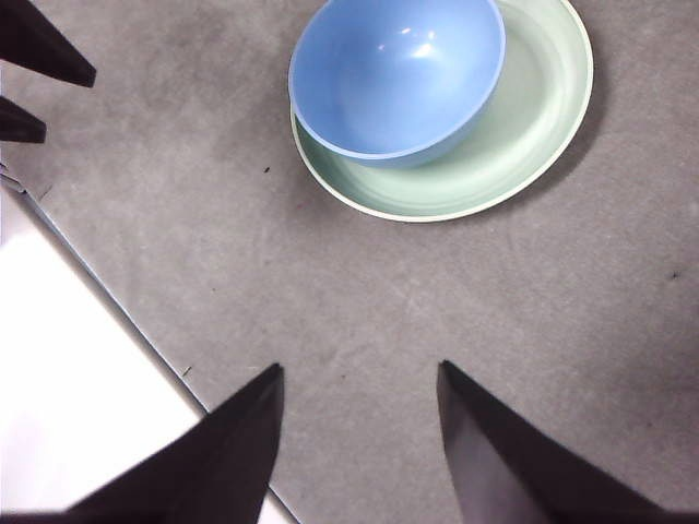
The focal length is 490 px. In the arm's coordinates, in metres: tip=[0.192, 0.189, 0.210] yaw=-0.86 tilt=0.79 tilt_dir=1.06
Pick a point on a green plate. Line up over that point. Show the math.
Green plate: at (532, 117)
Where the gripper would land: (457, 417)
Error right in the picture ~ 0.060 m
Error up in the picture ~ 0.185 m
Picture right, in the arm's axes = (cos(yaw), sin(yaw)) = (cos(-0.86), sin(-0.86)) = (0.652, -0.758)
Picture up, in the arm's axes = (-sin(yaw), cos(yaw)) = (0.758, 0.652)
Move = error right * picture right + error up * picture up = 0.060 * (0.652, -0.758) + 0.185 * (0.758, 0.652) = (0.179, 0.075) m
Target = tip + move = (0.192, 0.189) + (0.179, 0.075) = (0.371, 0.264) m
Length of the move = sqrt(0.179**2 + 0.075**2) = 0.194 m
Already lined up (within 0.02 m)? 0.194 >= 0.02, so no
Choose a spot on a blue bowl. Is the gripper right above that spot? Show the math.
Blue bowl: at (394, 76)
Where the gripper would land: (457, 417)
Error right in the picture ~ -0.029 m
Error up in the picture ~ 0.233 m
Picture right, in the arm's axes = (cos(yaw), sin(yaw)) = (cos(-0.86), sin(-0.86)) = (0.652, -0.758)
Picture up, in the arm's axes = (-sin(yaw), cos(yaw)) = (0.758, 0.652)
Move = error right * picture right + error up * picture up = -0.029 * (0.652, -0.758) + 0.233 * (0.758, 0.652) = (0.158, 0.174) m
Target = tip + move = (0.192, 0.189) + (0.158, 0.174) = (0.350, 0.363) m
Length of the move = sqrt(0.158**2 + 0.174**2) = 0.235 m
Lined up (within 0.02 m)? 0.235 >= 0.02, so no
